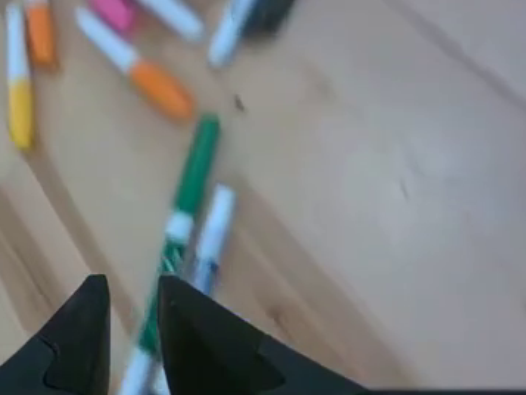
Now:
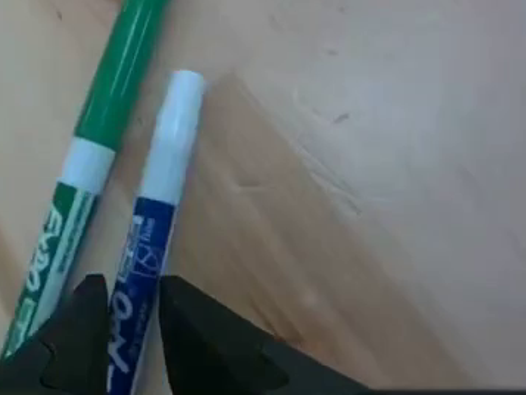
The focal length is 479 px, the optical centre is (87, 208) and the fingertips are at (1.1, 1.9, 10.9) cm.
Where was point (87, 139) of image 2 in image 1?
[182, 210]
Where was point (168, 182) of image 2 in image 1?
[213, 247]
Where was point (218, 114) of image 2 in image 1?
[243, 206]
